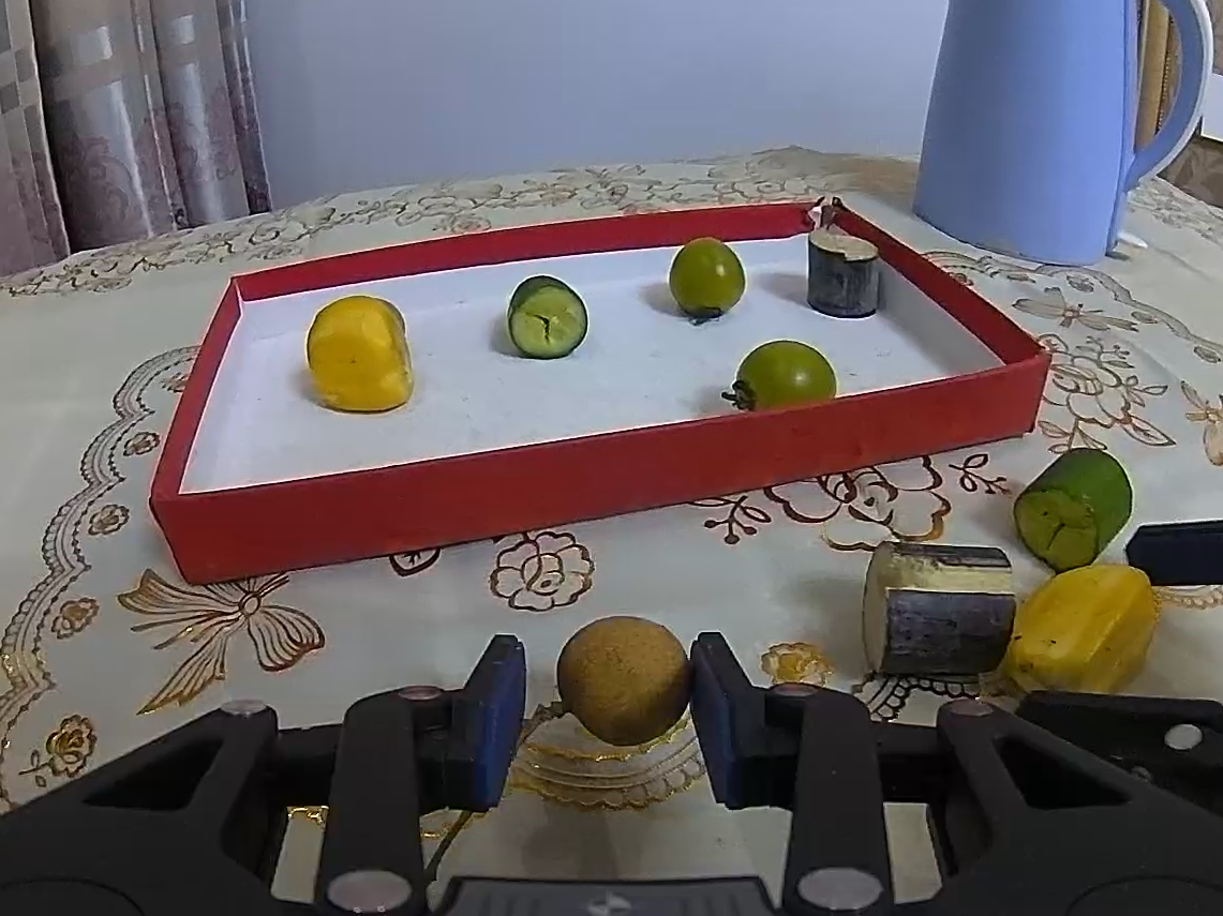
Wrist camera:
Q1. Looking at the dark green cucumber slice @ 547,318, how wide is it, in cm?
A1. 3.4 centimeters

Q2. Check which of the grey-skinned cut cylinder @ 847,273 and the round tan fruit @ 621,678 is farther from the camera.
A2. the grey-skinned cut cylinder

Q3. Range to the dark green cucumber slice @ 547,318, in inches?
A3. 12.9 inches

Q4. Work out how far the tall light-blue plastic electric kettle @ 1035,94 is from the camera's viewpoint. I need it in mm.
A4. 417 millimeters

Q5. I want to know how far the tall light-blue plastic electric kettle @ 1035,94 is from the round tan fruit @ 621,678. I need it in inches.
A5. 18.6 inches

